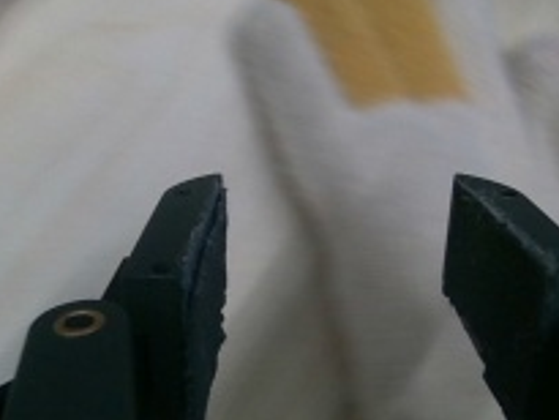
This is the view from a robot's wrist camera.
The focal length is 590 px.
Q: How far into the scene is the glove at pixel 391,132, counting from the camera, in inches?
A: 6.1 inches.
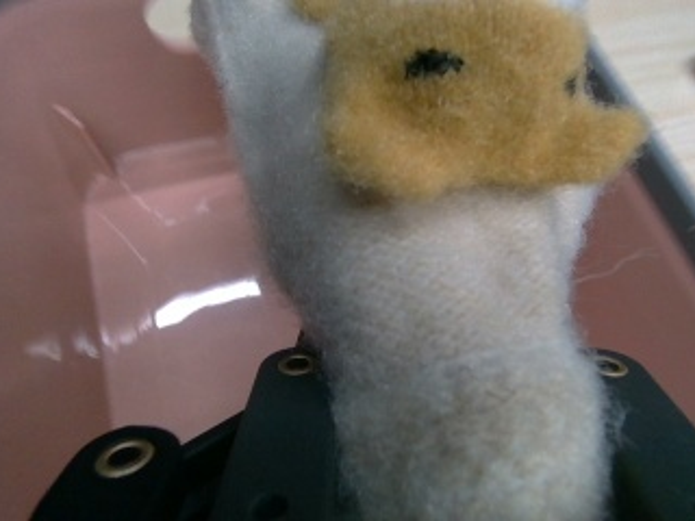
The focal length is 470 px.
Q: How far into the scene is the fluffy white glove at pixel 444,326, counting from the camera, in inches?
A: 2.5 inches.
